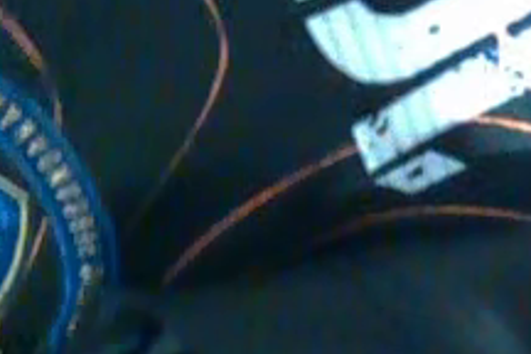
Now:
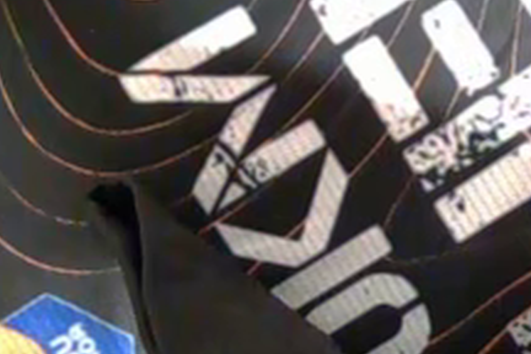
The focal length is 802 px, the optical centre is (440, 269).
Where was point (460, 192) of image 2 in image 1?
out of view
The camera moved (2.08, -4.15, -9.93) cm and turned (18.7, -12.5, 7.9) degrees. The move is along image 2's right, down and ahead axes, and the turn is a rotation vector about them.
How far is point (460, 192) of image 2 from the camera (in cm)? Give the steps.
Same point in image 1: out of view, so can't triangulate
Depth by eye ≈ 18.2 cm
